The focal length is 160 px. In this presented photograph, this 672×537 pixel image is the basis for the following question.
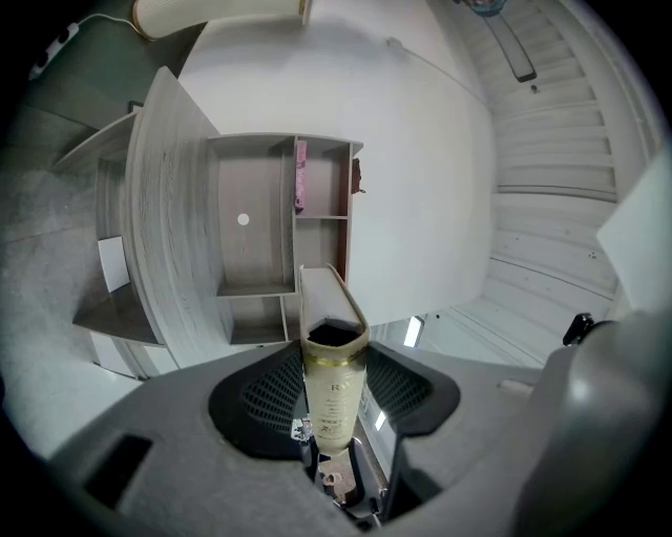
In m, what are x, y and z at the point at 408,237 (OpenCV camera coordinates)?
(0.431, -0.171, 0.885)

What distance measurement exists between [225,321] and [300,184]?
0.66 m

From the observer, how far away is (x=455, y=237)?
101.0cm

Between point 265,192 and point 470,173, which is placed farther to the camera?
point 470,173

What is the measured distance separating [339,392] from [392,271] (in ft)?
2.89

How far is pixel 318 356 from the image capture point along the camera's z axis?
0.307ft

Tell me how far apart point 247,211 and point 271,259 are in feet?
0.79

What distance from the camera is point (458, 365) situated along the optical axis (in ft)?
0.20

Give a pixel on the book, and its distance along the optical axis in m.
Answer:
(334, 383), 0.097 m

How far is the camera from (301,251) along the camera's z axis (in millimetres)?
732

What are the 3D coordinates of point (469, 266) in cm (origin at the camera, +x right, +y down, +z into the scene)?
(118.2, 0.6, 116.3)

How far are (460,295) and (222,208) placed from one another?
1830 millimetres

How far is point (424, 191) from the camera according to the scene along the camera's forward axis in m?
0.83

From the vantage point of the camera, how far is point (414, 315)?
1.09 metres

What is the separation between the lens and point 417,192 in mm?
822

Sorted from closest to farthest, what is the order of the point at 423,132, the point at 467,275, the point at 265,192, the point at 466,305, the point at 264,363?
1. the point at 264,363
2. the point at 265,192
3. the point at 423,132
4. the point at 467,275
5. the point at 466,305

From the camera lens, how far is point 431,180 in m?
0.83

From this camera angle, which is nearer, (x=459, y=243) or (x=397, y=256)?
(x=397, y=256)
